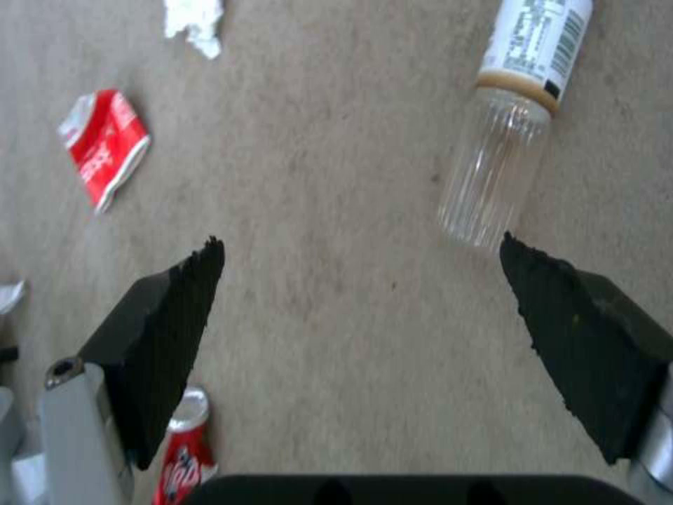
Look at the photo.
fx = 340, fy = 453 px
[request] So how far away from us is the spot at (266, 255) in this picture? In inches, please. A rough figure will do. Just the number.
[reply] 14
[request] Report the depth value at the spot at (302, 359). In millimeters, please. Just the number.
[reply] 340
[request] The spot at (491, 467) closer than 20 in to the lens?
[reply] Yes.
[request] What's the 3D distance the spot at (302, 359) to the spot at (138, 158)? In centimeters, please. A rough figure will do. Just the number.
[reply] 34
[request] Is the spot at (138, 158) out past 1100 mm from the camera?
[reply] No.
